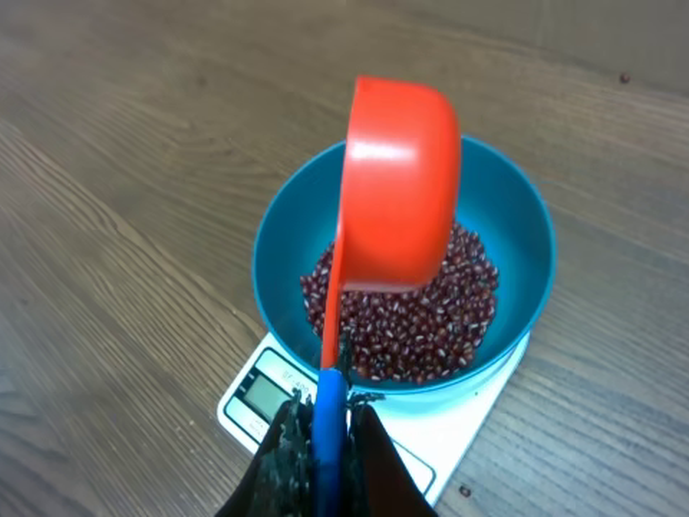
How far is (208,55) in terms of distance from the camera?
1.803 ft

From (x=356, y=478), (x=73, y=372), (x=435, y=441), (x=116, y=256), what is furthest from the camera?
(x=116, y=256)

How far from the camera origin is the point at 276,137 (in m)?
0.46

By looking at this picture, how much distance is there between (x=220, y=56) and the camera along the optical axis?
1.789 ft

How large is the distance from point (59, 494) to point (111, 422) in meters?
0.06

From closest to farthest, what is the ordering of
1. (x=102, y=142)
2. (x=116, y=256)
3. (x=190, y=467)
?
(x=190, y=467) < (x=116, y=256) < (x=102, y=142)

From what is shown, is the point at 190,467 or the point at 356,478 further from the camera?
the point at 190,467

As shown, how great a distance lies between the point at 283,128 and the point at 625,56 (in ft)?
1.07

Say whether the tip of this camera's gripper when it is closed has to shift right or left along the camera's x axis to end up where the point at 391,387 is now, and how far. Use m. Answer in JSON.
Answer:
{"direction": "right", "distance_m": 0.025}

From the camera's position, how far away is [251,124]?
0.48 meters

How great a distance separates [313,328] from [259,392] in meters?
0.07

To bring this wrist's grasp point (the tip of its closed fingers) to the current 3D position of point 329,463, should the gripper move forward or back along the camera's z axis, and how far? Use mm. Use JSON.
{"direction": "back", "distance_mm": 22}

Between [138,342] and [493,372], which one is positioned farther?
[138,342]

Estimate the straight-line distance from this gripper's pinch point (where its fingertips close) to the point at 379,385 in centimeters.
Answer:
15.9

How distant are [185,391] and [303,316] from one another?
128mm

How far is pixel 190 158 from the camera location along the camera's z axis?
47.2cm

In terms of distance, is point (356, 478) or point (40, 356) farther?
point (40, 356)

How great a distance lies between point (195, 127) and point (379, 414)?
358 mm

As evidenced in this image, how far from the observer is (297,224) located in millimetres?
311

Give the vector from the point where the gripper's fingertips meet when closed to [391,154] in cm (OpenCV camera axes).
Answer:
(1.2, -6.0, 1.8)

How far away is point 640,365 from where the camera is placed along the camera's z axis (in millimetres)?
301

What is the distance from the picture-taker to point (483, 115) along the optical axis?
1.397 feet

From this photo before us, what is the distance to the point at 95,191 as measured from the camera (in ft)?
1.56

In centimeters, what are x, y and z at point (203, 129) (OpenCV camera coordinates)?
(-14.9, -13.5, 48.8)

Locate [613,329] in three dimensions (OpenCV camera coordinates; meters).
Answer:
(0.182, 0.048, 0.315)

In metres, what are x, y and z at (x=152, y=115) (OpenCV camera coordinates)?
(-0.214, -0.159, 0.516)

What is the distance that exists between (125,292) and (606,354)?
381mm
